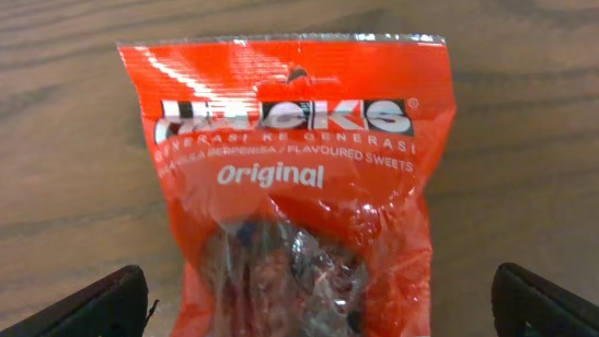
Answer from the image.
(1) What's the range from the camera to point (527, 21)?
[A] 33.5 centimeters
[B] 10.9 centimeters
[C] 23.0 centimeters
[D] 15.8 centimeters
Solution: [D] 15.8 centimeters
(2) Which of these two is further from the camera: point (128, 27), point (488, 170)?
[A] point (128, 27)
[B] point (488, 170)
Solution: [A] point (128, 27)
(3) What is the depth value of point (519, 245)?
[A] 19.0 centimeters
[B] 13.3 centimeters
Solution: [B] 13.3 centimeters
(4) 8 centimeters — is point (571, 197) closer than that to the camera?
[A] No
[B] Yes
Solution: [A] No
